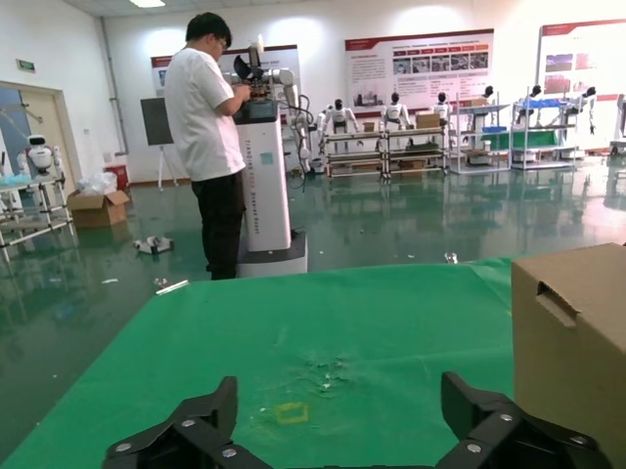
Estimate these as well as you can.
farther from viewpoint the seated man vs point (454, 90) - Not visible.
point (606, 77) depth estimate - 6.04 metres.
